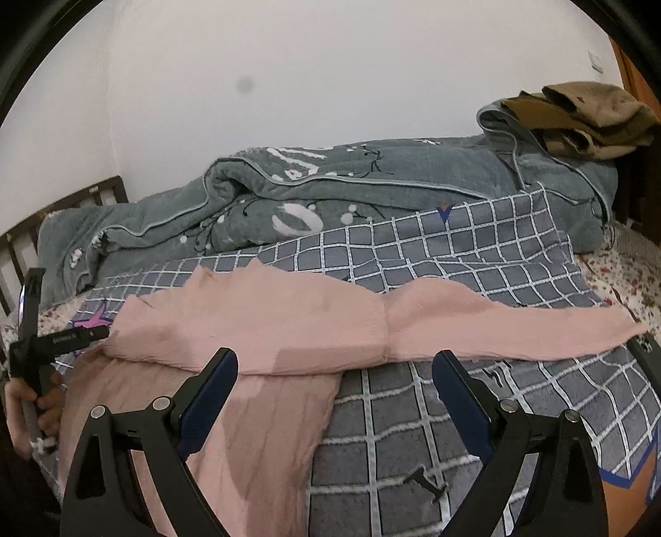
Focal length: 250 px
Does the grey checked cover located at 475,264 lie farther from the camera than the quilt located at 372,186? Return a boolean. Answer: false
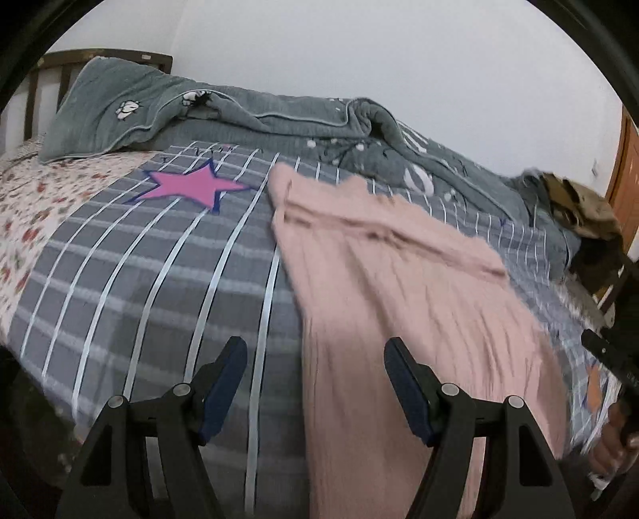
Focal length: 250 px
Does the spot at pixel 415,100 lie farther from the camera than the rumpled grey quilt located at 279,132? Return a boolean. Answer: true
